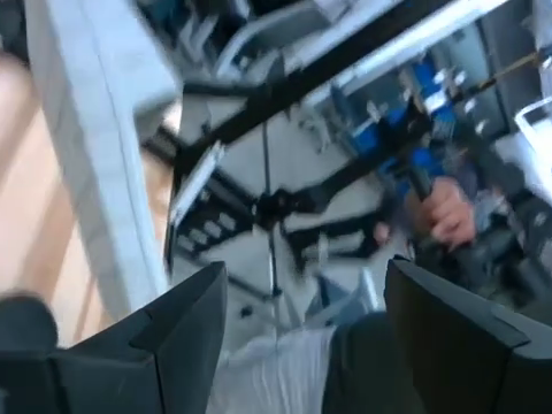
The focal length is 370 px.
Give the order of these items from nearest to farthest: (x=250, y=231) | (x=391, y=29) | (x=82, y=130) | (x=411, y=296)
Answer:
(x=411, y=296)
(x=82, y=130)
(x=391, y=29)
(x=250, y=231)

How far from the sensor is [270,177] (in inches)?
119.12

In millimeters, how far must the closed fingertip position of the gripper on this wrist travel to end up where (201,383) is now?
42

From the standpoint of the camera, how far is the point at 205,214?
77.4 centimetres

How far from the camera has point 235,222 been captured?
79.5 cm

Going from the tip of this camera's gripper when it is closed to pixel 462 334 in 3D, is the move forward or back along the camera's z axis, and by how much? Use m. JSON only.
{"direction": "back", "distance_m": 0.039}

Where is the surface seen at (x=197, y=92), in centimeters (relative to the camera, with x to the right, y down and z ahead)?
(-11.9, -17.3, 56.2)

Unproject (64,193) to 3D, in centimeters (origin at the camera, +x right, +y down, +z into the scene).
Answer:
(-26.9, -1.7, 46.7)

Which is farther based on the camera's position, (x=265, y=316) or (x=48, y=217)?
(x=265, y=316)

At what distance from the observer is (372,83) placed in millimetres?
4666

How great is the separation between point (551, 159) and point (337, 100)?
2.533 m

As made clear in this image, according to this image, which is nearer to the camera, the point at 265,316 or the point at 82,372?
the point at 82,372

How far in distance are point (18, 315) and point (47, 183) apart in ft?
0.610

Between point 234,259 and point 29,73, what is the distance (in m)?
1.768

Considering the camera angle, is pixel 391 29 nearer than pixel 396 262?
No

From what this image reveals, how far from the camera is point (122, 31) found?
20.7 cm

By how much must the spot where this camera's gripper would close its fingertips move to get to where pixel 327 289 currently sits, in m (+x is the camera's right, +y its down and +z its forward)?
(0.252, 0.401, 1.800)

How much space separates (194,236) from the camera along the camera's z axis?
827 mm

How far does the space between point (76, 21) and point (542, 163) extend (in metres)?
5.224

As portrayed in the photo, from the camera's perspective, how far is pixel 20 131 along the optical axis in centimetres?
45.1

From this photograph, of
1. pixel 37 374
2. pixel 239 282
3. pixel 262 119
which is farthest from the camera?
pixel 239 282

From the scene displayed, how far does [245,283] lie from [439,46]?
12.936 ft

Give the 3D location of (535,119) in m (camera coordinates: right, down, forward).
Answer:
(3.031, -1.029, 4.378)

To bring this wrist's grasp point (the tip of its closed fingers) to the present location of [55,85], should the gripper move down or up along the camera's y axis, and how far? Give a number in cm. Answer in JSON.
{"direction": "up", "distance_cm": 8.4}

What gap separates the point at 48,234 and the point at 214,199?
0.351 meters

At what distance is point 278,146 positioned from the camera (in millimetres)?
3417

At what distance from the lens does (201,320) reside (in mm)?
80
